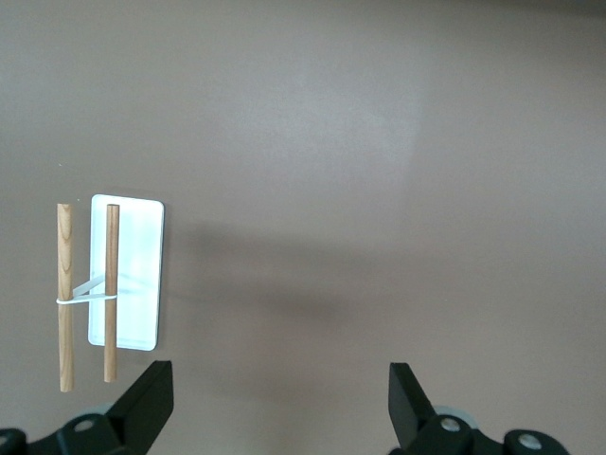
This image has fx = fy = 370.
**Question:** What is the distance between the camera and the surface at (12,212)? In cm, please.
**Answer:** approx. 55.0 cm

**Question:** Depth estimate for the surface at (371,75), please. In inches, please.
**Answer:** approx. 20.7 in

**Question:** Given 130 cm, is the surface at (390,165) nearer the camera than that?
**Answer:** yes

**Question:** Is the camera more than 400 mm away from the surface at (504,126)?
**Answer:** yes

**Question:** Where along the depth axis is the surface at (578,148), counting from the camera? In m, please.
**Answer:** approx. 0.544 m

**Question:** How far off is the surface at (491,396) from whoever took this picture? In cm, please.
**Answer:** approx. 60.3 cm

